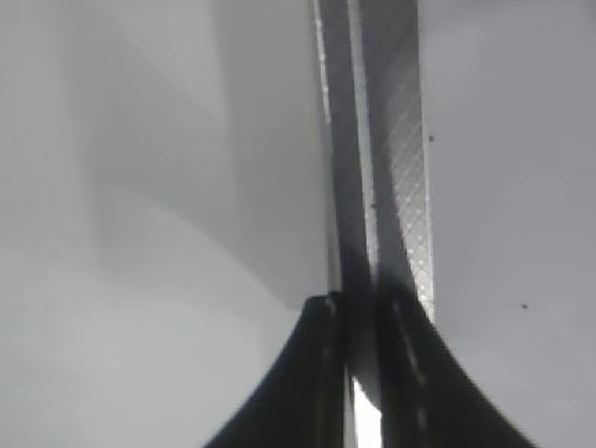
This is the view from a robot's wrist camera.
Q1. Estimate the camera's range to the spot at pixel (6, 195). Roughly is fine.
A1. Roughly 15 cm from the viewpoint.

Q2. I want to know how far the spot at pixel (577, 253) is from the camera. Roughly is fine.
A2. Looks like 14 cm.

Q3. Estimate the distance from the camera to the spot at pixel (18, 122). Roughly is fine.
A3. I'd estimate 15 cm.

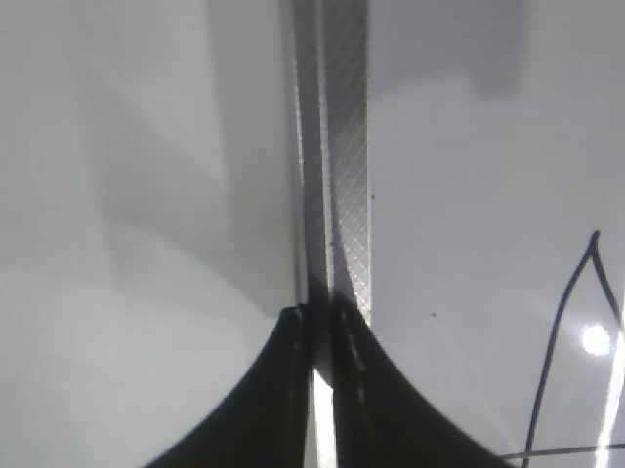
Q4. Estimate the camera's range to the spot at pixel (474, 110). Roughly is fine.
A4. Roughly 15 cm from the viewpoint.

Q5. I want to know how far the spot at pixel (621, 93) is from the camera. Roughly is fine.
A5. Looks like 16 cm.

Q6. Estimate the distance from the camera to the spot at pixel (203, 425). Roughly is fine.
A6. I'd estimate 7 cm.

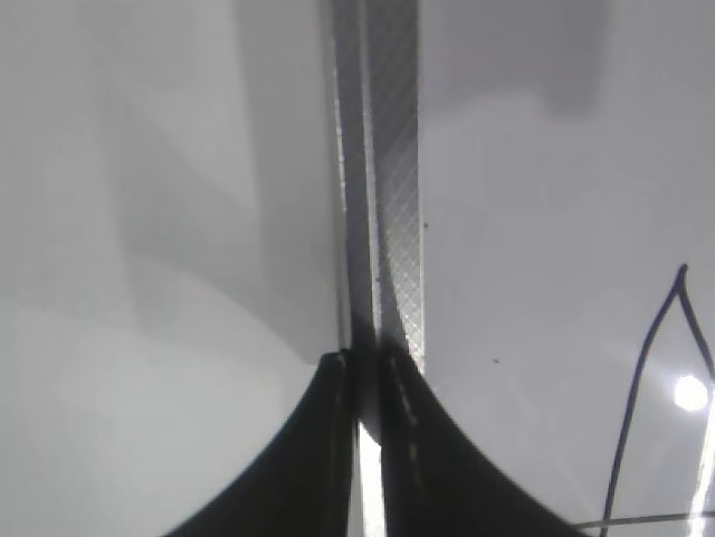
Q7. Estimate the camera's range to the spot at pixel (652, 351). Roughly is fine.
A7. Roughly 18 cm from the viewpoint.

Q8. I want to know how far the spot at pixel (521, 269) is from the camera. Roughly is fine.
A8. Looks like 16 cm.

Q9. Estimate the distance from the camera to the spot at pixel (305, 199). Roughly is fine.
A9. I'd estimate 15 cm.

